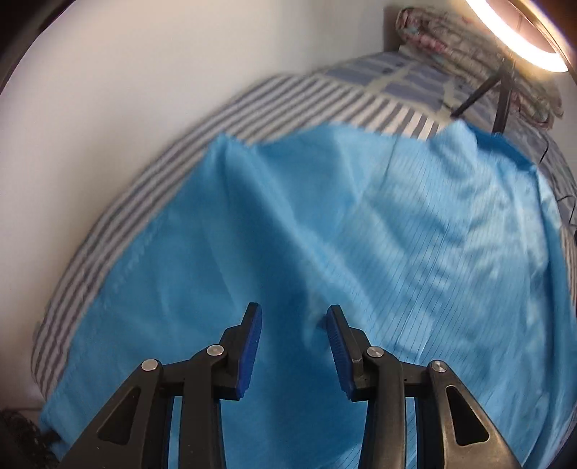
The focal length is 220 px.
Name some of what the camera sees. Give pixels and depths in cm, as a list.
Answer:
- garment [325, 235]: 16.8 cm

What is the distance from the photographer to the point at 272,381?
0.13 metres

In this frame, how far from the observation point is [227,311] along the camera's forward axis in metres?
0.15

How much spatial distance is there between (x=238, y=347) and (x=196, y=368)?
0.02 metres

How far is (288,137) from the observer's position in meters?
0.21

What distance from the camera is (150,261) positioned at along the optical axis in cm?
17.2

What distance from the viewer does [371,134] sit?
0.23 m

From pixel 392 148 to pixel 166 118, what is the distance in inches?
12.50

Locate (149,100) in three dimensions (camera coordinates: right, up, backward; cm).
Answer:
(-19.8, 20.9, -21.5)

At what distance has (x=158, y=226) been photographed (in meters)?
0.19

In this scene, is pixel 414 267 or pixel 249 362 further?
pixel 414 267

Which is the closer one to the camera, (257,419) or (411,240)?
(257,419)

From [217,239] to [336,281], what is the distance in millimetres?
98

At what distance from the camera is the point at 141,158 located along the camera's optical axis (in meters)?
0.26

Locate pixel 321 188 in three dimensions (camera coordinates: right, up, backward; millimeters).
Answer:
(27, 50, -183)

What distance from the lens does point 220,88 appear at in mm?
292

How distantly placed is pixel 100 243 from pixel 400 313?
31.8 cm

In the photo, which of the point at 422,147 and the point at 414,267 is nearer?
the point at 414,267
